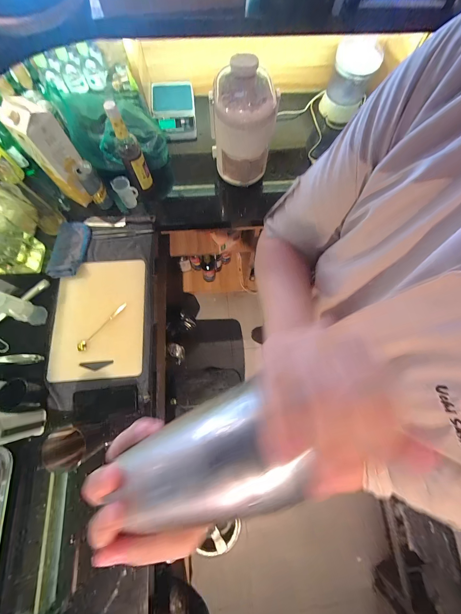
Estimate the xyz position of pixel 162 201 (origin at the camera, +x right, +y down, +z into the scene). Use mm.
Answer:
(-251, -387, 889)

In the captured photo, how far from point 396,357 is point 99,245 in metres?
0.841

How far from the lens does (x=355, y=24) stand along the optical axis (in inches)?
25.92

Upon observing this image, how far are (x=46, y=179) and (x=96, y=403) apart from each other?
832mm

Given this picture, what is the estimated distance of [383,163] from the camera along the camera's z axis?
0.224 metres

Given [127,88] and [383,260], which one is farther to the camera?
[127,88]

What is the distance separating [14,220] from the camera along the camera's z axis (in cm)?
73.0

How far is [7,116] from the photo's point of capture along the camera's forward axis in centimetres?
57.1

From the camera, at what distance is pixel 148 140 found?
2.477 ft

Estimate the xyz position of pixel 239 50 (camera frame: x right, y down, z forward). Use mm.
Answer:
(27, -786, 739)

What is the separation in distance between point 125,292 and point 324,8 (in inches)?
35.93

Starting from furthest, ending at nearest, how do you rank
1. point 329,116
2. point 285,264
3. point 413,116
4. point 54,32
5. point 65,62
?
point 329,116, point 65,62, point 54,32, point 285,264, point 413,116

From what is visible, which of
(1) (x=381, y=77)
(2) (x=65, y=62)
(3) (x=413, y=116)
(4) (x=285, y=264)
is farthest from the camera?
(1) (x=381, y=77)

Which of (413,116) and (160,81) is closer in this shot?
(413,116)

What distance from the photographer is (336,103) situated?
0.949 metres

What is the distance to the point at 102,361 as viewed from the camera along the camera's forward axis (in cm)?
67.3

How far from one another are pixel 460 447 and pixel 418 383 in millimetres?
57

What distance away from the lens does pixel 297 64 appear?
2.889 feet

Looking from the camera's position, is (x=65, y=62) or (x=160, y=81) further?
(x=160, y=81)

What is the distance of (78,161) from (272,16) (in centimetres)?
64.3

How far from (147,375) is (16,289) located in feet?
1.438

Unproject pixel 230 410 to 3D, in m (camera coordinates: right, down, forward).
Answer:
(0.000, 0.077, 0.179)

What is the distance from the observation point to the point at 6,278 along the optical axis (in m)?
0.783
